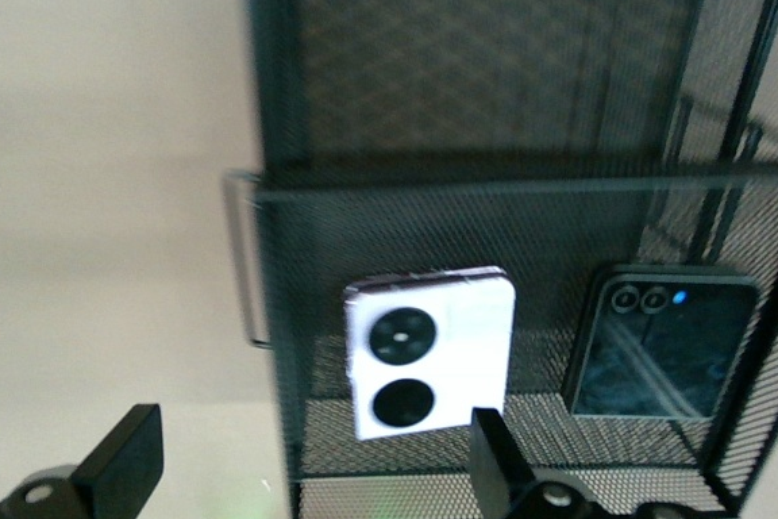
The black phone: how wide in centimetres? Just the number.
7.8

